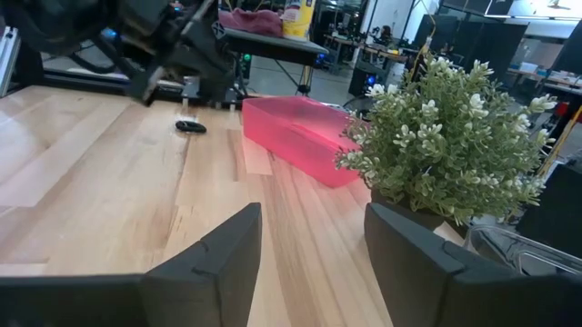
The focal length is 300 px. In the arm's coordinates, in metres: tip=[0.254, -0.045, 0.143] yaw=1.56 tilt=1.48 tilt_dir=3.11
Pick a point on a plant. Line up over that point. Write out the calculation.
Plant: pixel (449, 153)
Spot straight below the gripper: below the picture
Gap right in the picture ≈ 0.121 m
Gap up in the picture ≈ 0.124 m
Picture right, in the arm's axes = (cos(yaw), sin(yaw)) = (cos(1.56), sin(1.56)) = (0.011, 1.000)
Picture up, in the arm's axes = (-sin(yaw), cos(yaw)) = (-1.000, 0.011)
Move = gap right × picture right + gap up × picture up = 0.121 × (0.011, 1.000) + 0.124 × (-1.000, 0.011) = (-0.123, 0.122) m
New position = tip + move = (0.254, -0.045) + (-0.123, 0.122) = (0.131, 0.077) m
Distance to move = √((-0.123)² + 0.122²) = 0.173 m
Lined up already (within 0.02 m)? 0.173 ≥ 0.02, so no
